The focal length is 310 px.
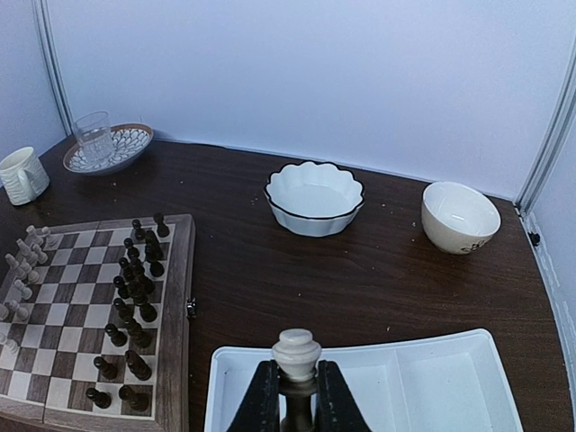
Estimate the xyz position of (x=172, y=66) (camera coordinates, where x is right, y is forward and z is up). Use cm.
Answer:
(-25.1, 55.4, 30.8)

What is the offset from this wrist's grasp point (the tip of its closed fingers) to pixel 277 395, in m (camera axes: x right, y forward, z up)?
(-0.006, -0.021, 0.006)

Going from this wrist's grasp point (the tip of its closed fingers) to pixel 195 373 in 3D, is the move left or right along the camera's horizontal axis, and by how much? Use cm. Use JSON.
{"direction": "left", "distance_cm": 9.6}

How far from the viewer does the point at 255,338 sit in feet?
0.966

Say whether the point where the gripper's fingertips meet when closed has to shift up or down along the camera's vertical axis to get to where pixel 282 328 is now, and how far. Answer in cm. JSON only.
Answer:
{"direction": "down", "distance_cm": 6.6}

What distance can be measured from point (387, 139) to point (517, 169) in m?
0.281

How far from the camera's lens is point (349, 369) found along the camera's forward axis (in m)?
0.264

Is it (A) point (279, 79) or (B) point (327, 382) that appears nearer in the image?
(B) point (327, 382)

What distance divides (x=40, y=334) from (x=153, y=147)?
1.529 ft

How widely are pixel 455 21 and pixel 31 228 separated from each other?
71.9 centimetres

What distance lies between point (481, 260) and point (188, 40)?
0.643 metres

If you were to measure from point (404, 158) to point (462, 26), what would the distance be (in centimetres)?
27.2

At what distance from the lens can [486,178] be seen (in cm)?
52.3

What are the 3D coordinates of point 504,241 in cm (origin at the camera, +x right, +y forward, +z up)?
(34.3, 41.0, -4.5)

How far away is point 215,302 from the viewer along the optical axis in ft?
1.069

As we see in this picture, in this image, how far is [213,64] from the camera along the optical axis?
0.535 meters

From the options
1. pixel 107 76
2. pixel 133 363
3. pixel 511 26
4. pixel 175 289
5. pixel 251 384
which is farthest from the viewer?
pixel 107 76

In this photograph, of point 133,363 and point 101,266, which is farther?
point 101,266

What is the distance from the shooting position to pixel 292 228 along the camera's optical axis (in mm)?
406

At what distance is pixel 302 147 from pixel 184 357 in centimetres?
45.3

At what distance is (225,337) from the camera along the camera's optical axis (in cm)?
29.4

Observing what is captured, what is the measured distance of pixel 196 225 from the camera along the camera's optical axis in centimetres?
42.4

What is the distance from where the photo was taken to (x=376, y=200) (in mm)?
481

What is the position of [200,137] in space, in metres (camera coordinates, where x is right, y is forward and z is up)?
(-0.205, 0.645, 0.170)

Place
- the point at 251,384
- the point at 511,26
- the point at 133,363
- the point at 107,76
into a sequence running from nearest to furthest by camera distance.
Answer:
the point at 251,384 → the point at 133,363 → the point at 511,26 → the point at 107,76

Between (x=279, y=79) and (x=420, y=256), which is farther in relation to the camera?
(x=279, y=79)

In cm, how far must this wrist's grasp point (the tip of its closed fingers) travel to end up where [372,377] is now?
20.8
